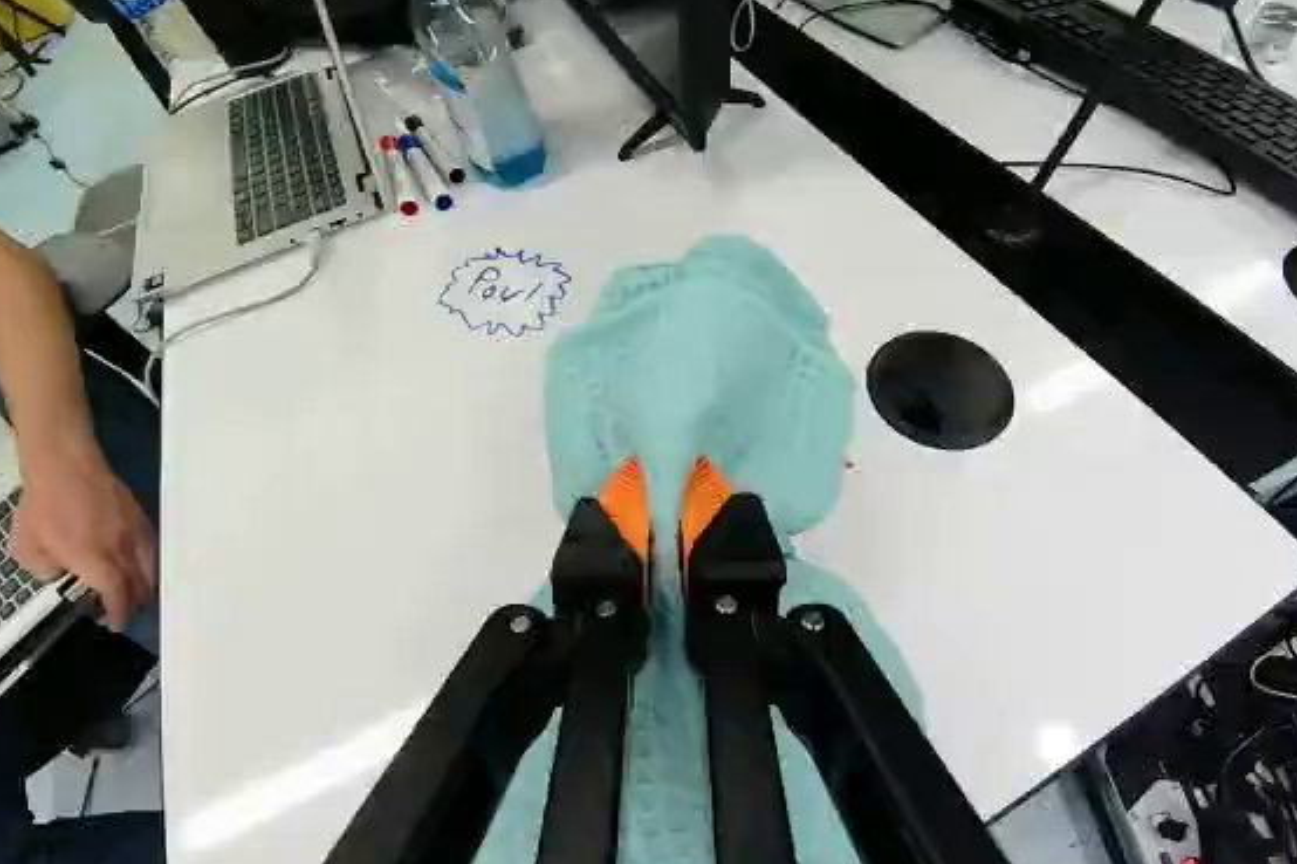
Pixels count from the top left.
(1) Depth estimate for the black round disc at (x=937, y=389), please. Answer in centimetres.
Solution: ~36.3 centimetres.
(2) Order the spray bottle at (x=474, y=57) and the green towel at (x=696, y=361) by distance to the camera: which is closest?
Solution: The green towel.
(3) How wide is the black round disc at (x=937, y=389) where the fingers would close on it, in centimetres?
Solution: ~9.0 centimetres.
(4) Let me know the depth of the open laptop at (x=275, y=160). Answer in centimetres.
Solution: ~57.2 centimetres.
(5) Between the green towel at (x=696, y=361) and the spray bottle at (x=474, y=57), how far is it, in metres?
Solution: ~0.372 metres.
